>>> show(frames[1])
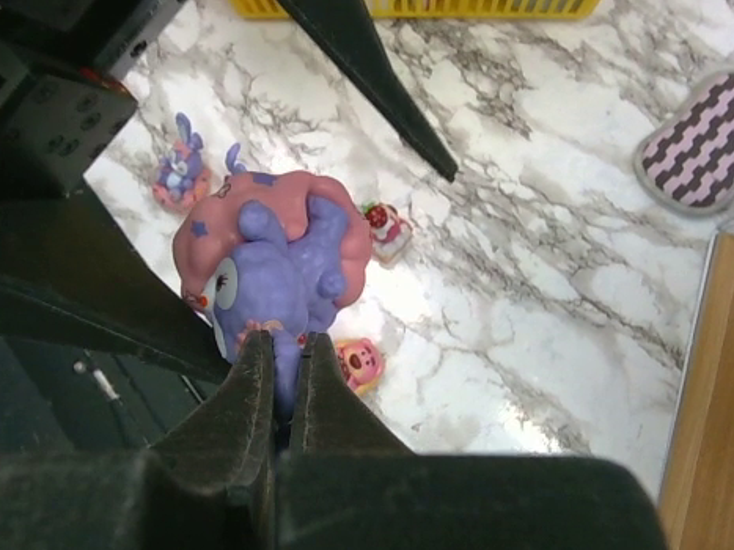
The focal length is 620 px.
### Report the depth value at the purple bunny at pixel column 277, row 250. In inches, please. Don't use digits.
Six inches

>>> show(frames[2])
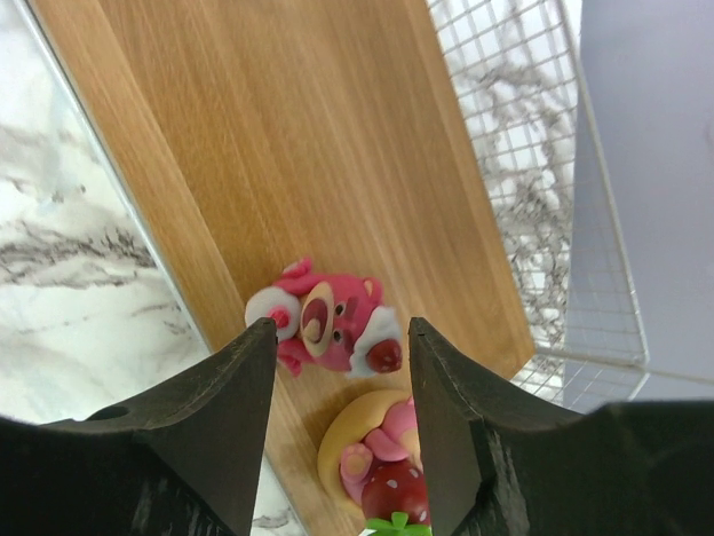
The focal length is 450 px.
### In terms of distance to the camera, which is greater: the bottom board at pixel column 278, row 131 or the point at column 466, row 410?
The bottom board at pixel column 278, row 131

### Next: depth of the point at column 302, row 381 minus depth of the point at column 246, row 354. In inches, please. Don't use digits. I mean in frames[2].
Four inches

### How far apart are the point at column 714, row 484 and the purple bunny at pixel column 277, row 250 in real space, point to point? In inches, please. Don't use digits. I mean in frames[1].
Twenty inches

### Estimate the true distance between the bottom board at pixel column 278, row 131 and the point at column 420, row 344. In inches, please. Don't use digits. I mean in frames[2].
Five inches

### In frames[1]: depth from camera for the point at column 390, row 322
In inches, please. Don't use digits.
Twenty-three inches

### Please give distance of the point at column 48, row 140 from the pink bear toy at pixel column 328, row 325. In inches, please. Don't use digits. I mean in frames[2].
Five inches

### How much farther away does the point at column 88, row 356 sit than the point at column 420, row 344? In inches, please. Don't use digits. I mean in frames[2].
Two inches

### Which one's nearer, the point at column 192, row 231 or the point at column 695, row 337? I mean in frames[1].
The point at column 192, row 231

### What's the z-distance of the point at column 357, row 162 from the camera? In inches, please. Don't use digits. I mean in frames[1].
Twenty-five inches

